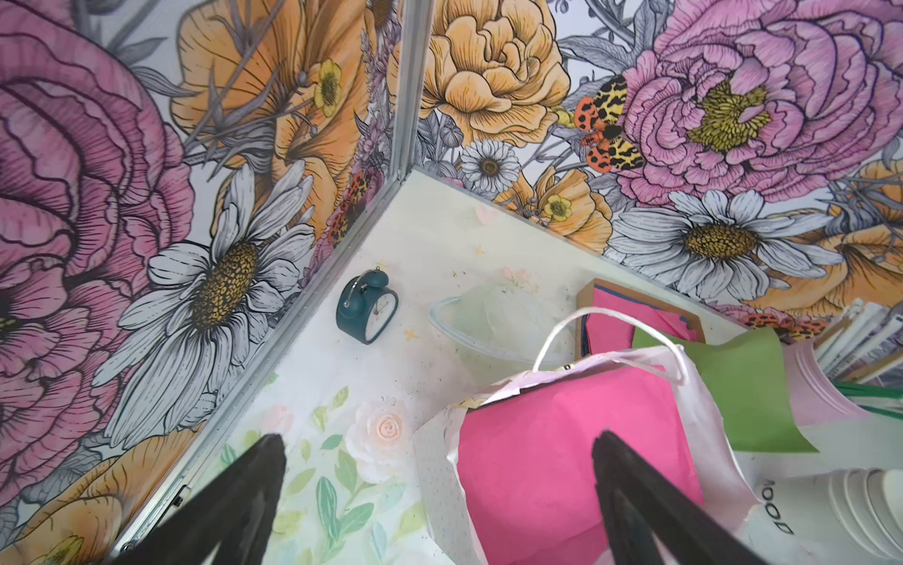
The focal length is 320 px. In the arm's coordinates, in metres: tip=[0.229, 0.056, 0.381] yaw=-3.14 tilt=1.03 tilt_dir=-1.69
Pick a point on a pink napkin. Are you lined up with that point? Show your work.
Pink napkin: pixel (525, 462)
Going straight down, the gripper lands at: (389, 473)
Offset right in the picture ≈ 0.099 m
Offset up in the picture ≈ 0.005 m
Picture right, in the arm's axes = (cos(yaw), sin(yaw)) = (cos(-3.14), sin(-3.14)) = (-1.000, -0.002)
Picture up, in the arm's axes = (-sin(yaw), cos(yaw)) = (0.002, -1.000)
Move = offset right * picture right + offset up * picture up = 0.099 * (-1.000, -0.002) + 0.005 * (0.002, -1.000) = (-0.099, -0.005) m
Target = tip + move = (0.229, 0.056) + (-0.099, -0.005) = (0.130, 0.051) m
Distance to move = sqrt((-0.099)^2 + (-0.005)^2) = 0.099 m
Lined up (within 0.02 m)? 0.099 >= 0.02, so no
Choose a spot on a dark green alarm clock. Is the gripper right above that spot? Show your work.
Dark green alarm clock: pixel (368, 301)
Going straight down, the gripper lands at: (389, 473)
Offset right in the picture ≈ -0.047 m
Offset up in the picture ≈ 0.191 m
Picture right, in the arm's axes = (cos(yaw), sin(yaw)) = (cos(-3.14), sin(-3.14)) = (-1.000, -0.002)
Picture up, in the arm's axes = (-sin(yaw), cos(yaw)) = (0.002, -1.000)
Move = offset right * picture right + offset up * picture up = -0.047 * (-1.000, -0.002) + 0.191 * (0.002, -1.000) = (0.047, -0.191) m
Target = tip + move = (0.229, 0.056) + (0.047, -0.191) = (0.276, -0.135) m
Distance to move = sqrt(0.047^2 + (-0.191)^2) = 0.197 m
Lined up (within 0.02 m)? 0.197 >= 0.02, so no
